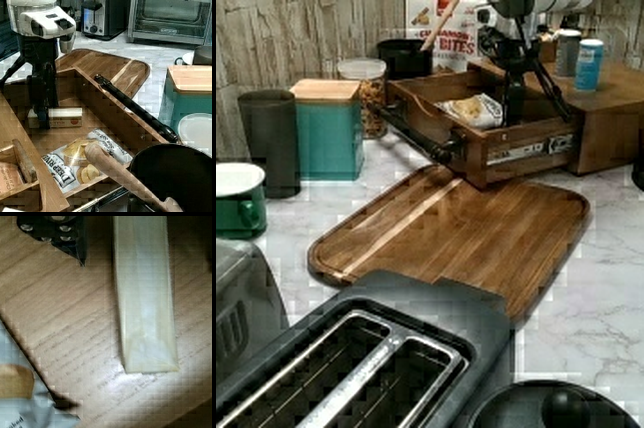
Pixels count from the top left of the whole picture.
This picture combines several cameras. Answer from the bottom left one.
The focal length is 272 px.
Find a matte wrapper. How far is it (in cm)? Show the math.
Location: (145, 296)
Endpoints: (117, 296), (171, 291)
Size in the image = √((171 - 117)² + (296 - 291)²) = 54 px
Physical size ≈ 3.1 cm
Distance from the camera = focal length × physical size / size in the image = 272 × 3.1 / 54 = 15.6 cm
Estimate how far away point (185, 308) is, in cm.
18.7
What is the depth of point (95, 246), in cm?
18.9
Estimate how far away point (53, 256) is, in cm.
19.0
